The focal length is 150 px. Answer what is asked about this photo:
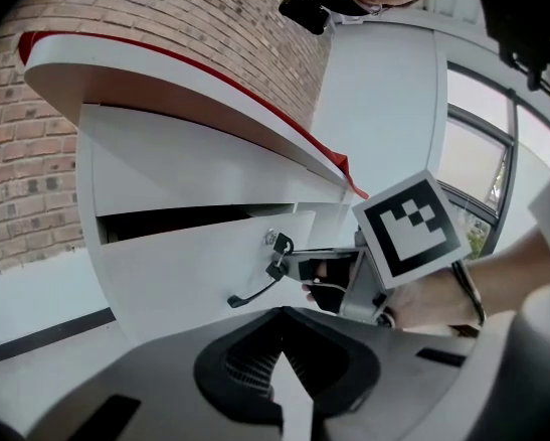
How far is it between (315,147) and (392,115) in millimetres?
1441

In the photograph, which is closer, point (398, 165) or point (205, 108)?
point (205, 108)

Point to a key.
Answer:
[280,242]

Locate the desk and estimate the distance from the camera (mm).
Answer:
[194, 168], 130 mm

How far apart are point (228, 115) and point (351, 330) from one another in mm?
155

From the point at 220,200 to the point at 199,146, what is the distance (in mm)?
63

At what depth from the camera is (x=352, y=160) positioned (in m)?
1.197

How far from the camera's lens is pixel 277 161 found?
0.733 feet

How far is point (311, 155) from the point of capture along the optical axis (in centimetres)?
17.6

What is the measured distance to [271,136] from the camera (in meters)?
0.133

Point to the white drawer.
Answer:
[185,270]

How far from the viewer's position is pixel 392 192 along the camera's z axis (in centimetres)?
8.5

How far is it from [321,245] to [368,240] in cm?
75.7

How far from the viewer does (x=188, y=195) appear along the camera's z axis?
135 millimetres

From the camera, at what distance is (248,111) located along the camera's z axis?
91mm

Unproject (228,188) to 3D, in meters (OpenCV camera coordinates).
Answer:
(-0.053, -0.037, 0.172)

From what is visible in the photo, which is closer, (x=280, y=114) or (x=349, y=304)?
(x=349, y=304)

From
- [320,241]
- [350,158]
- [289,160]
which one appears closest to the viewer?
[289,160]

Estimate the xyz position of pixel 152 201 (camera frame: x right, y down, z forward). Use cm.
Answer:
(-10.2, -1.7, 10.9)

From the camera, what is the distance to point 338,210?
77.4cm
